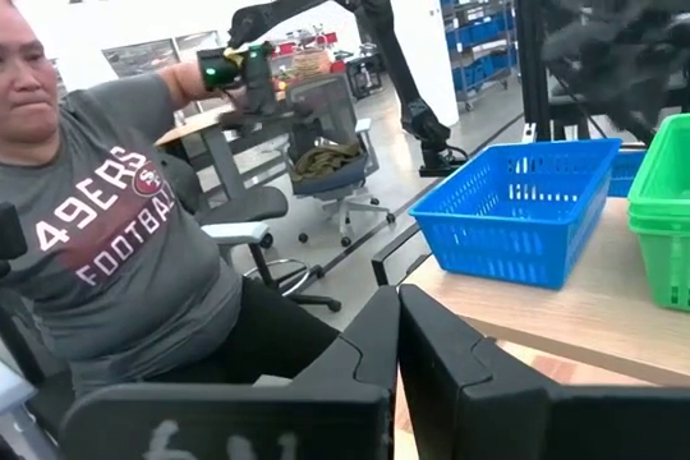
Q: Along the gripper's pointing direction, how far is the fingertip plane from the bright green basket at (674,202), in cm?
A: 10.8 centimeters
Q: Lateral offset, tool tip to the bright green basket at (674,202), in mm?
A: right 151 millimeters
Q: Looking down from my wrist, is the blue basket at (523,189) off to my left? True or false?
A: false
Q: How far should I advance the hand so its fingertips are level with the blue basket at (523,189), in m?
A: 0.292 meters
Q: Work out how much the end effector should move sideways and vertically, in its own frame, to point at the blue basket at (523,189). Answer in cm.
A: right 14.8 centimeters and down 4.7 centimeters
